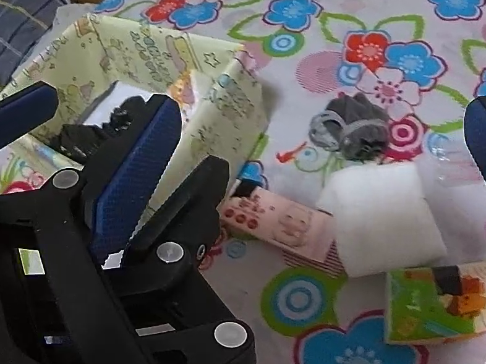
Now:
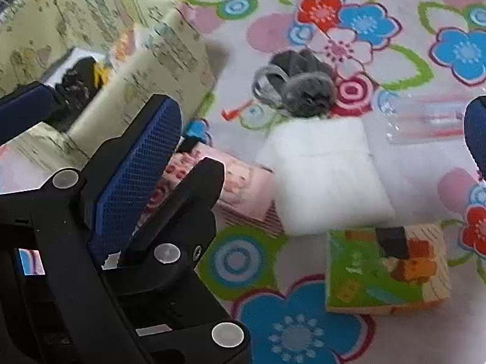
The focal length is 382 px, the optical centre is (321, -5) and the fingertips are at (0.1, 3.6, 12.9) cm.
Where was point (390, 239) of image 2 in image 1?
[445, 278]
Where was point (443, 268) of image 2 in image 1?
out of view
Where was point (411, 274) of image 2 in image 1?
[464, 308]
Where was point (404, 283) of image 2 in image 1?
[458, 317]
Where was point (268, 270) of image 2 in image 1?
[329, 308]
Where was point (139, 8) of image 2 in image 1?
[194, 53]
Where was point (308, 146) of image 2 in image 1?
[365, 190]
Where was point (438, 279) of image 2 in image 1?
out of view
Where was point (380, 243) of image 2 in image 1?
[437, 281]
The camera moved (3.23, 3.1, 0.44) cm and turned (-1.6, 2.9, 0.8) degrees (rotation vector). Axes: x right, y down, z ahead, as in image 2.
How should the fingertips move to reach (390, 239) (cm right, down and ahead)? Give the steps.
Same point in image 1: (445, 278)
Lens distortion: too large to triangulate
Depth ≈ 19.3 cm
Right of the camera ≈ 4.2 cm
Down from the camera ≈ 14.8 cm
From the fingertips = (right, down, depth) - fingertips = (4.2, 14.8, 19.3) - (0.1, 3.6, 12.9) = (4.1, 11.2, 6.4) cm
Would the fingertips close on that exact spot? no
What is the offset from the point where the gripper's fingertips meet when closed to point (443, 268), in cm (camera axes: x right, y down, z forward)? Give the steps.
Same point in image 1: out of view, so can't triangulate
Depth ≈ 17.3 cm
Right of the camera ≈ 7.1 cm
Down from the camera ≈ 16.1 cm
From the fingertips = (right, down, depth) - fingertips = (7.1, 16.1, 17.3) - (0.1, 3.6, 12.9) = (7.0, 12.5, 4.4) cm
Would the fingertips close on that exact spot? no
